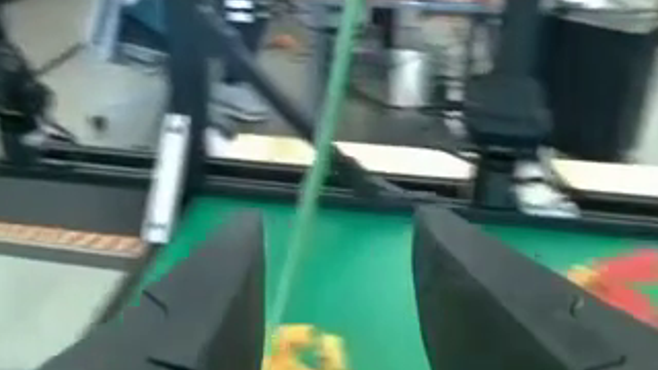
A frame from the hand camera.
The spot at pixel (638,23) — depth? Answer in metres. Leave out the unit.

2.72

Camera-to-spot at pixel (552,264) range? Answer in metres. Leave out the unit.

0.74

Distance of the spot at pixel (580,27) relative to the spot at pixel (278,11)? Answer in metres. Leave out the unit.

1.32

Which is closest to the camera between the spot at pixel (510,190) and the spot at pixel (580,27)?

spot at pixel (510,190)

